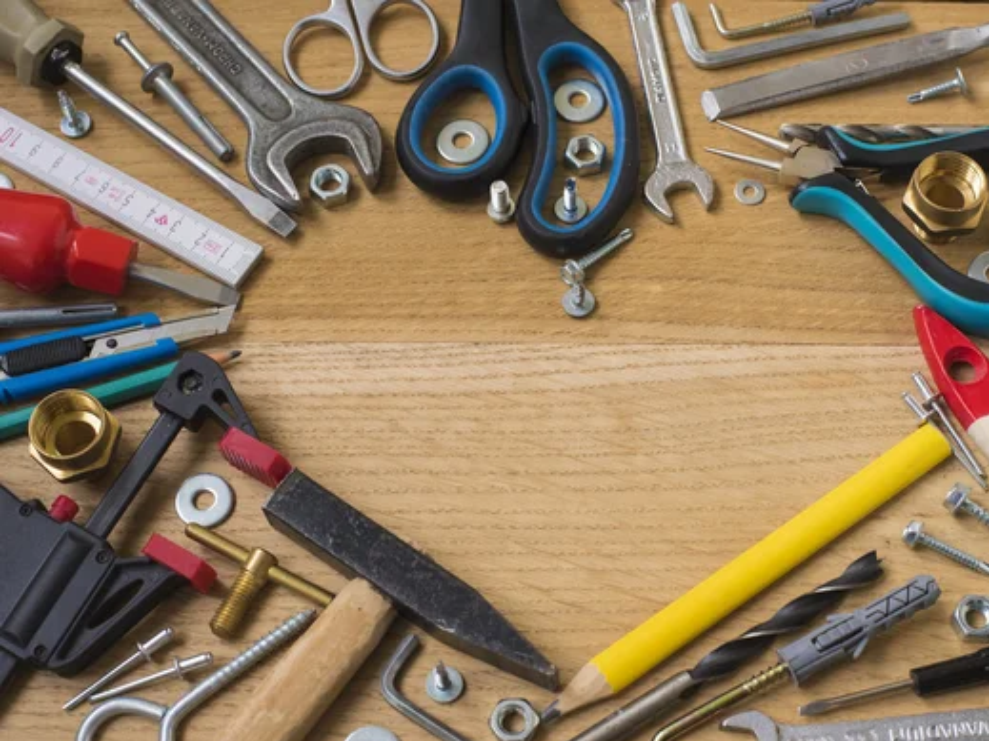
**Question:** What's the minimum gripper opening that fits around the brass fitting at column 250, row 580?
**Answer:** 1.1 inches

**Question:** How long is the yellow pencil at column 753, row 572, measured along its longest visible side?
(A) 2.6 inches
(B) 12.6 inches
(C) 5.8 inches
**Answer:** (C)

**Question:** How wide must the gripper open to fit around the yellow pencil at column 753, row 572?
**Answer:** 0.4 inches

**Question:** How far into the scene is the black-handled screwdriver at column 970, row 671, counting from the camera?
(A) 14.1 inches
(B) 33.9 inches
(C) 21.8 inches
(D) 52.7 inches
**Answer:** (C)

**Question:** Figure out the length of the brass fitting at column 250, row 580.
(A) 1.2 inches
(B) 1.8 inches
(C) 2.8 inches
(D) 0.8 inches
**Answer:** (B)

**Question:** Give me the depth of the brass fitting at column 250, row 580.
(A) 15.2 inches
(B) 22.2 inches
**Answer:** (B)

